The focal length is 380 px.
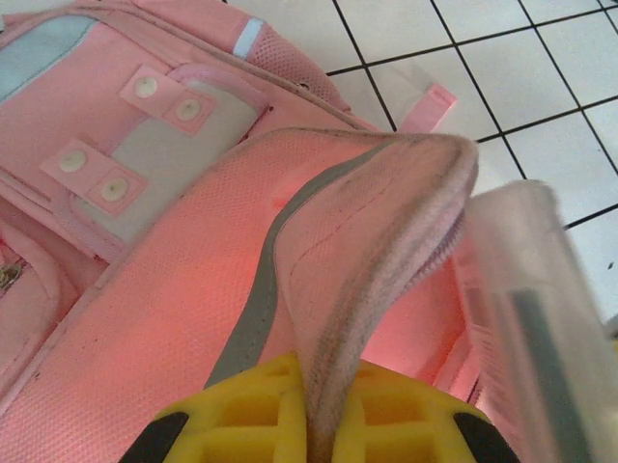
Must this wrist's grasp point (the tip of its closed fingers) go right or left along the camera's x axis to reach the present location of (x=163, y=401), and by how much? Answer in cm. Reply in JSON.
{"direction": "left", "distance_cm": 6.4}

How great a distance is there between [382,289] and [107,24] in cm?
29.2

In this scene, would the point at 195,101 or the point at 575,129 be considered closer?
the point at 195,101

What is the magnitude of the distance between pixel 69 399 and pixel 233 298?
9.0cm

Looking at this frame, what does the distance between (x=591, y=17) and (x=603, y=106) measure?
110 mm

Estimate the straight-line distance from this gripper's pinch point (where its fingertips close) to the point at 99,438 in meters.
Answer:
0.13

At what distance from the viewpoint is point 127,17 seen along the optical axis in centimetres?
26.7

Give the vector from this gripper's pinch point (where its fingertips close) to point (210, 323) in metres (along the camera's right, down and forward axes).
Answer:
(-0.046, 0.007, 0.080)

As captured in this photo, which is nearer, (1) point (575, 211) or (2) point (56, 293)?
(2) point (56, 293)

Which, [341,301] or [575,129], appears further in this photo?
[575,129]

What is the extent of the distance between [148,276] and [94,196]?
0.246 ft

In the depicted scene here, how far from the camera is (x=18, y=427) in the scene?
174 millimetres

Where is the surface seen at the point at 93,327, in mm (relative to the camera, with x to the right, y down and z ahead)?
(-107, 47, 190)

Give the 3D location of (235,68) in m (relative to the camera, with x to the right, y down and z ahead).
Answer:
(-0.050, -0.114, 0.262)

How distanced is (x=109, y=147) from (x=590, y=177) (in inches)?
16.13

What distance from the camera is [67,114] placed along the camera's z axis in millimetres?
248

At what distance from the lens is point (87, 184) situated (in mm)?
232

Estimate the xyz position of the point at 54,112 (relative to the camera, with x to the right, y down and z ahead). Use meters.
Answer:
(-0.165, -0.079, 0.247)

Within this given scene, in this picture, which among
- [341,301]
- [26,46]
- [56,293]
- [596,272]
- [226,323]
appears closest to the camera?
[341,301]

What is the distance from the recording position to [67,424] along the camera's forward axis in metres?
0.17

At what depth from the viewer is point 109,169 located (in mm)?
236

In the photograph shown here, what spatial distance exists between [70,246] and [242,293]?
0.13 metres

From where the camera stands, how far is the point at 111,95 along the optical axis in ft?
0.83

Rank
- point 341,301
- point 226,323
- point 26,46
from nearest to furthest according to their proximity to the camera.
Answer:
point 341,301
point 226,323
point 26,46

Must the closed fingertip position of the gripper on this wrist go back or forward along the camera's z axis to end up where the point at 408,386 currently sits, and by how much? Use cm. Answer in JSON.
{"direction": "back", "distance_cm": 2.0}

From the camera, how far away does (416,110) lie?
0.34 meters

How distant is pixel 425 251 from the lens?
0.08 meters
